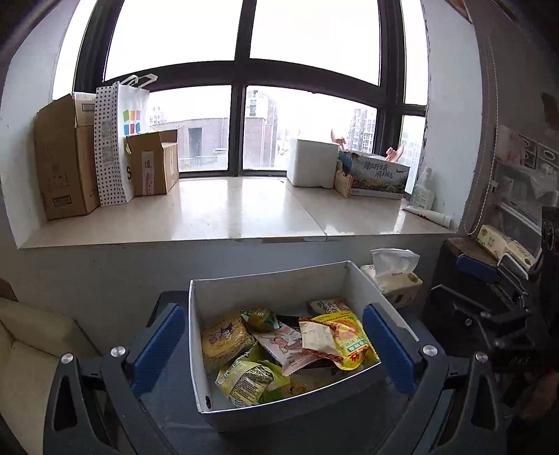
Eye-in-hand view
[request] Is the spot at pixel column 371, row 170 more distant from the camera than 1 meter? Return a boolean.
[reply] False
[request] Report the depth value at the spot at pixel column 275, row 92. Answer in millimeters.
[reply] Around 757 millimeters.
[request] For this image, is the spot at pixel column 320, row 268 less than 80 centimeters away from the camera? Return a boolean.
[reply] True
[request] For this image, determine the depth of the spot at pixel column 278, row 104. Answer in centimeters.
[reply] Around 78.8 centimeters.
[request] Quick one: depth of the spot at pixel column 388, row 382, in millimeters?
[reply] Around 278 millimeters.
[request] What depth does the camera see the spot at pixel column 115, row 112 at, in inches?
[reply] Around 16.0 inches.
